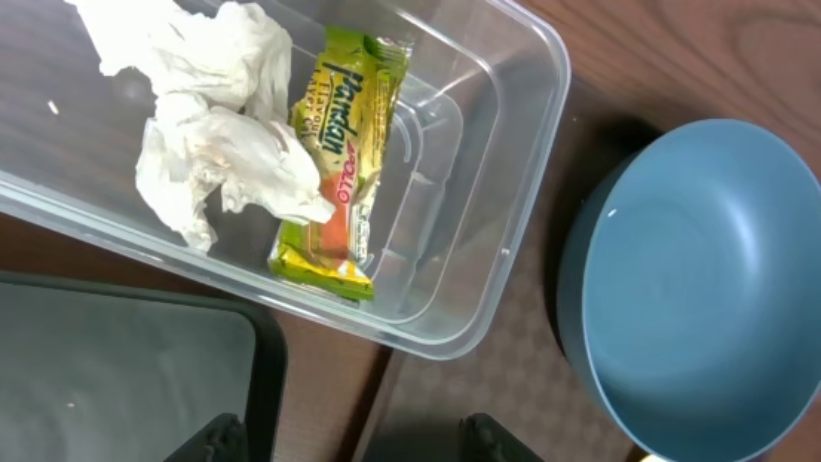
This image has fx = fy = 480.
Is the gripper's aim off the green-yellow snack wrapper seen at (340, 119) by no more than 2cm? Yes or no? No
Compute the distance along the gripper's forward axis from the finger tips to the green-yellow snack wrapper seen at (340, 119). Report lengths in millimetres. Looks like 169mm.
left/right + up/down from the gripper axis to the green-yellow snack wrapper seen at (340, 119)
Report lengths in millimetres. It's 4mm left and 34mm up.
